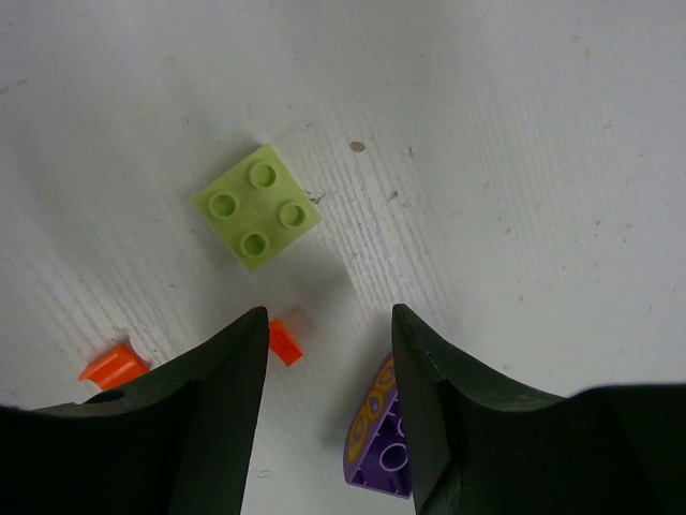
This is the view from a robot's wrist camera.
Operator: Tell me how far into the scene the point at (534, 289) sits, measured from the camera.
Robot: Seen from the camera, the point at (534, 289) lies at a depth of 0.200 metres.
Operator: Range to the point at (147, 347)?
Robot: The point at (147, 347) has a depth from the camera of 0.157 metres.
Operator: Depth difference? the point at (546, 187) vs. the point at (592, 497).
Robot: Depth-wise, the point at (546, 187) exceeds the point at (592, 497) by 0.155 metres.
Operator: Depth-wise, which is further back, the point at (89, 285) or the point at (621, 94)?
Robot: Seen from the camera, of the point at (89, 285) and the point at (621, 94) the further one is the point at (621, 94).
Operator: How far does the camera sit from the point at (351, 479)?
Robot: The camera sees the point at (351, 479) at a depth of 0.168 metres.
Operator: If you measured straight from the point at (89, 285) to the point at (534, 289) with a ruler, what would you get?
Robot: Taking depth into account, the point at (89, 285) and the point at (534, 289) are 0.187 metres apart.
